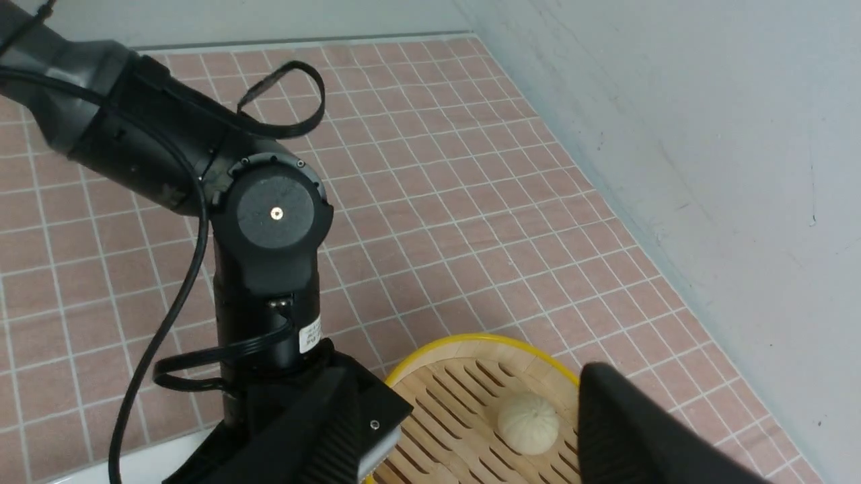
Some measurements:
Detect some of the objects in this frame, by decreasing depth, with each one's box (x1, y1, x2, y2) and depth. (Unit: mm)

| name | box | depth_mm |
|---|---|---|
| beige round object | [369, 335, 581, 484] | 554 |
| beige round object | [497, 392, 559, 456] | 512 |

